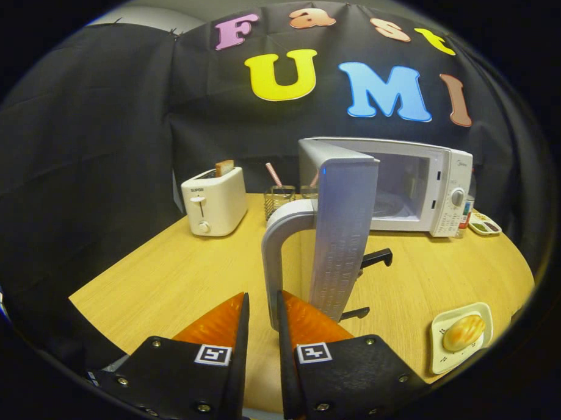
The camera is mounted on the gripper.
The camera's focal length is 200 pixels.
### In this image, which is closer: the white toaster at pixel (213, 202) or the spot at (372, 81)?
white toaster at pixel (213, 202)

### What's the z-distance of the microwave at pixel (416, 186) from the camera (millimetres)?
411

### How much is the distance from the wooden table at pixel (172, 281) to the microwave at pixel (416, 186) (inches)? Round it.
24

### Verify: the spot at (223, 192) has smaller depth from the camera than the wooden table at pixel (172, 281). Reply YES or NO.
NO

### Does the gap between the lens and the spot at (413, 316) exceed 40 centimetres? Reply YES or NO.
NO

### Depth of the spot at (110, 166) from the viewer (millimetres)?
547

